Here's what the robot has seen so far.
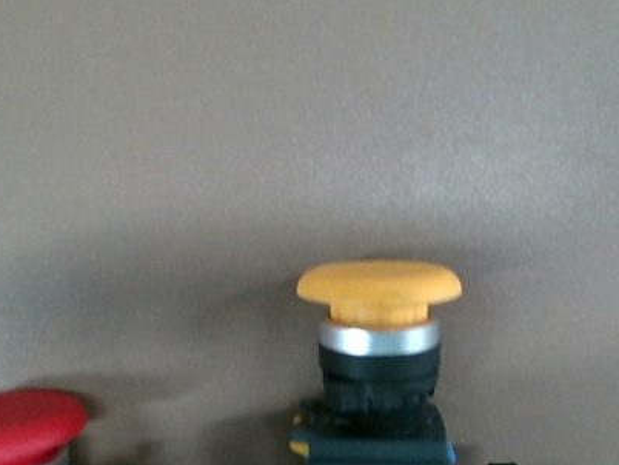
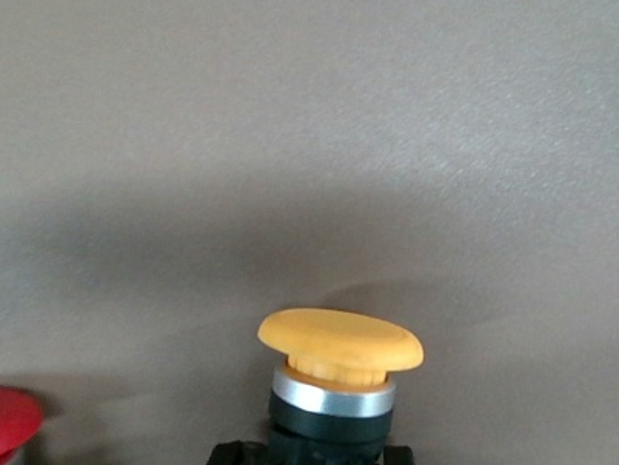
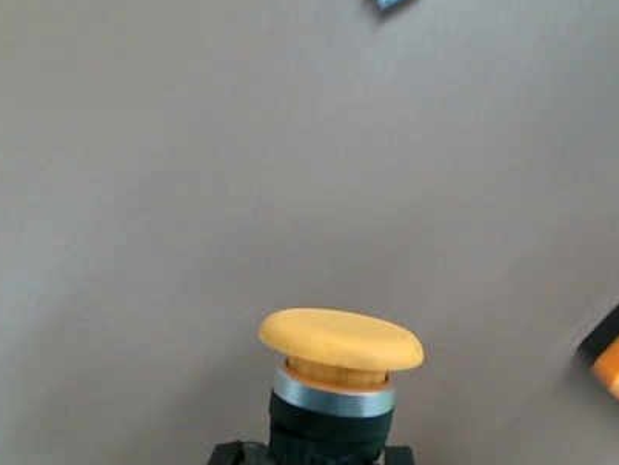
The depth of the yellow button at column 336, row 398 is 13.5 cm.
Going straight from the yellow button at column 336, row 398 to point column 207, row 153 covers 30.7 cm.
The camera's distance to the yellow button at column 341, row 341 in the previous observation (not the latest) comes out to 13.5 cm.
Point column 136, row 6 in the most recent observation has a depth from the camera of 40.4 cm.
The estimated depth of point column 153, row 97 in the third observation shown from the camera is 41.4 cm.
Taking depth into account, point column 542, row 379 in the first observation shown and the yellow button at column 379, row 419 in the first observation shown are 5.2 cm apart.
